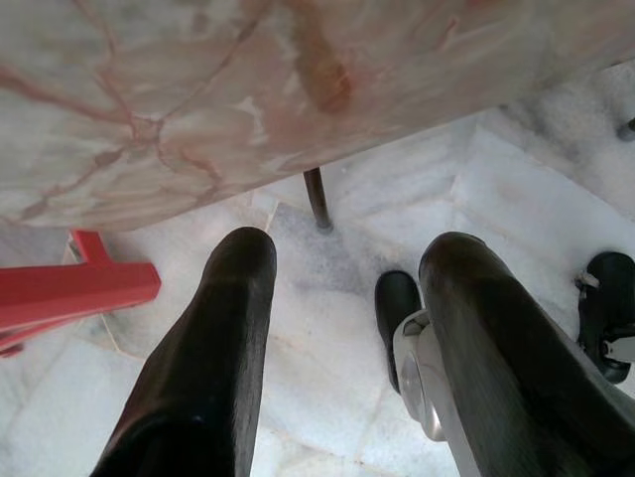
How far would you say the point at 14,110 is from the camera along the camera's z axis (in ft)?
0.47

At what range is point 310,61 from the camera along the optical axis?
0.17 meters

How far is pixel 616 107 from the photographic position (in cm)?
61.0

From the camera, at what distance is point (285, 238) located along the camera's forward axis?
66.6 cm

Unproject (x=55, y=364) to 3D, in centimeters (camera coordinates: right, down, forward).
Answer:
(-47.9, 22.8, 72.0)

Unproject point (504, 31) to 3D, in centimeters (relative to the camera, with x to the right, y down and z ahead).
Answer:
(9.5, -10.6, 20.4)

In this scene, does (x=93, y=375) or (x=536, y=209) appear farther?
(x=93, y=375)

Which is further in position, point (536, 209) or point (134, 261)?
point (134, 261)

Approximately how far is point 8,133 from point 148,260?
57.2 centimetres

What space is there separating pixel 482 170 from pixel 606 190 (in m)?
0.19

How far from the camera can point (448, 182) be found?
0.64 m

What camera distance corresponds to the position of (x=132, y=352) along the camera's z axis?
701 mm

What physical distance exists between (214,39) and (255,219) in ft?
1.76

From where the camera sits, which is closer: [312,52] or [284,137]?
[312,52]

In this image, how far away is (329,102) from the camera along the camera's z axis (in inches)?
8.98

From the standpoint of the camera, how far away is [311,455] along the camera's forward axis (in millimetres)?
665

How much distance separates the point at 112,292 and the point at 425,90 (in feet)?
1.72
